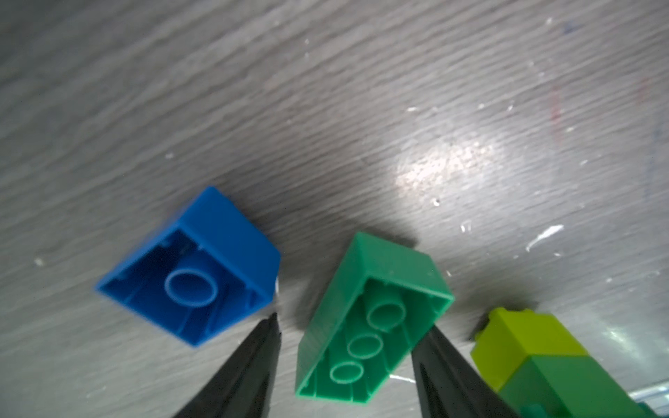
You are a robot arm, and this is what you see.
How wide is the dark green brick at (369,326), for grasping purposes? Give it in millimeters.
35 mm

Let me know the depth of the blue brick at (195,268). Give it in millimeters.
60 mm

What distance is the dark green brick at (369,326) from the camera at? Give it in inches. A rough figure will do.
3 in

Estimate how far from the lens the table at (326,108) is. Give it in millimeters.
66 mm

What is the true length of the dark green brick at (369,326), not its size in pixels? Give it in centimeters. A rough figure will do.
6 cm

